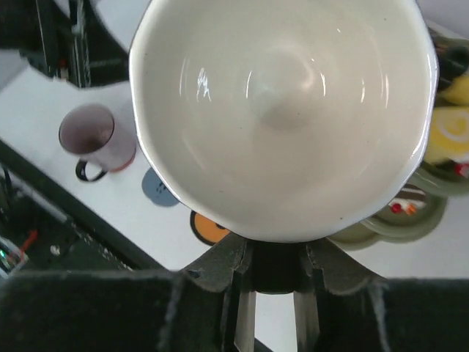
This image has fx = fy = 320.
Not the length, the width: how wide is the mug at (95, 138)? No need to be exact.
3 inches.

